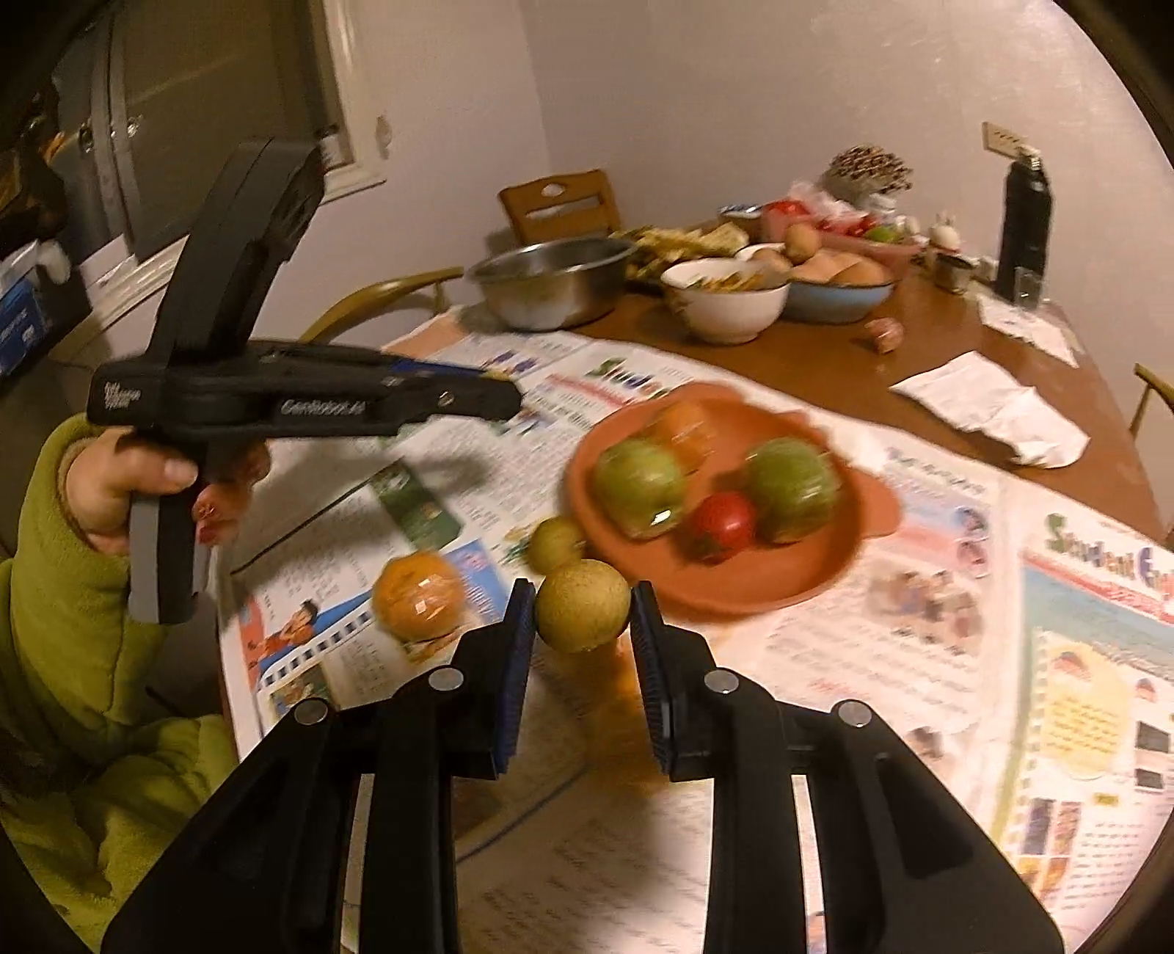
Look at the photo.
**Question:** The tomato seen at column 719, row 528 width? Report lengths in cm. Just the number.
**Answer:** 3.2

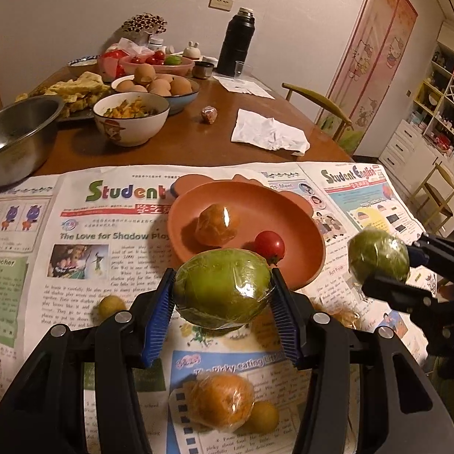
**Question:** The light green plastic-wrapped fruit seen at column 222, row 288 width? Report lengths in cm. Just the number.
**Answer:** 4.5

